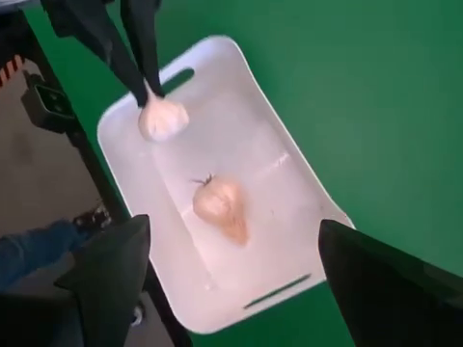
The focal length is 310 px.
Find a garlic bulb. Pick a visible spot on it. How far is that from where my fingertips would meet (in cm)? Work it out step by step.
Where the fingertips would meet: pixel (238, 228), depth ≈ 10.9 cm
Garlic bulb: pixel (161, 118), depth ≈ 20.1 cm
Forward = object depth − fingertip depth = 20.1 − 10.9 = 9.2 cm
Right of the fingertips ≈ -4.0 cm
Down from the fingertips ≈ -5.5 cm
Straight-line distance = √(forward² + right² + down²) = √(9.2² + (-4.0)² + (-5.5)²) = 11.4 cm
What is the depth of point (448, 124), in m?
0.252
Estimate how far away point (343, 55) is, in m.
0.286
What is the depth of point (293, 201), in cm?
28.6
